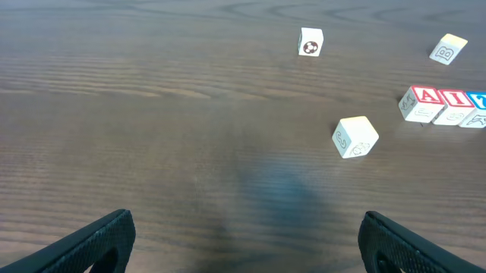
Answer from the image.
Find: distance between gripper tips and the cube at (423,100). [centimeters] Leave out the unit.
Answer: 28.0
